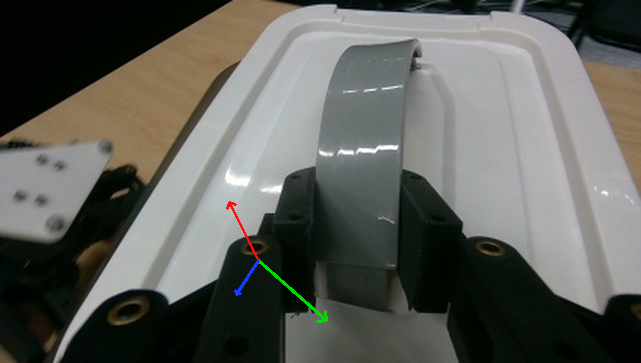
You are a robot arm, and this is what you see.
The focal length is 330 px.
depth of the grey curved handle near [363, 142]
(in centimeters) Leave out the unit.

10.6

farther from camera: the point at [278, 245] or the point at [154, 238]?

point at [154, 238]

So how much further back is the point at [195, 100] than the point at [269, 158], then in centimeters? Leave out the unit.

24.2

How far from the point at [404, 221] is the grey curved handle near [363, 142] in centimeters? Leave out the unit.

3.0

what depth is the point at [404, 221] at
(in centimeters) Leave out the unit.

9.1

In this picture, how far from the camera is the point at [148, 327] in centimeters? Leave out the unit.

5.4

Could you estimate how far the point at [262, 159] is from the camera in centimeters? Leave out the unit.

18.6

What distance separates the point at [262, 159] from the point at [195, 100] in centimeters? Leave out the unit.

29.1

